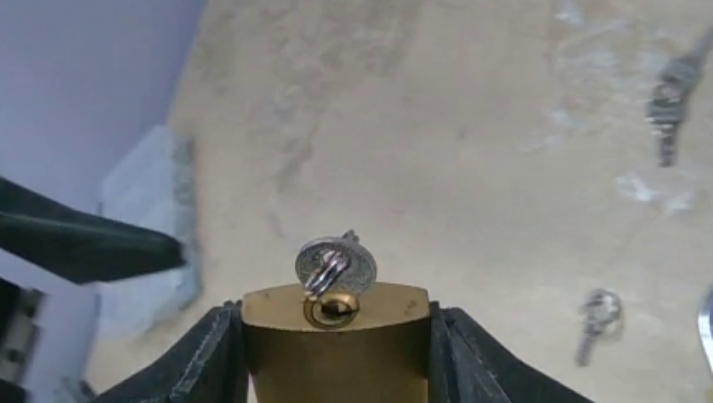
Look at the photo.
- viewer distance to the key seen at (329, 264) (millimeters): 134
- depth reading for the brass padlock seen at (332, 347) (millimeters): 127
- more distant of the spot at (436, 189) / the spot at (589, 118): spot at (436, 189)
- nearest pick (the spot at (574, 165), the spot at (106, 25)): spot at (574, 165)
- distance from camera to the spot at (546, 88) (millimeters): 470
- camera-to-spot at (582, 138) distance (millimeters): 442
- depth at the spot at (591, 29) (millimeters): 453
